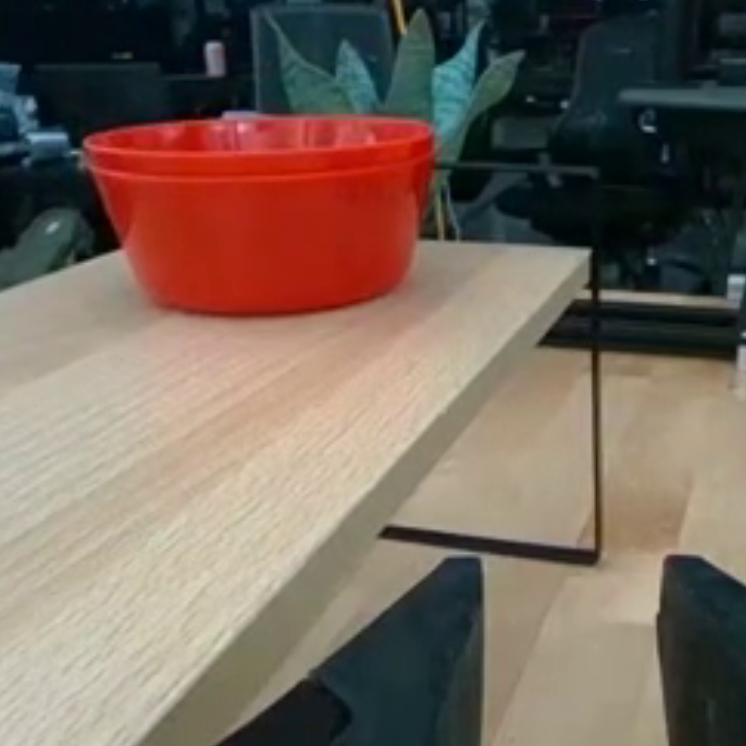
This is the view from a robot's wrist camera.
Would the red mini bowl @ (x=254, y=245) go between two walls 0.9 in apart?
no
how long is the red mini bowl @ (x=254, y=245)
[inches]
4.0 in
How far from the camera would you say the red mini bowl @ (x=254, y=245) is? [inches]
12.7 in
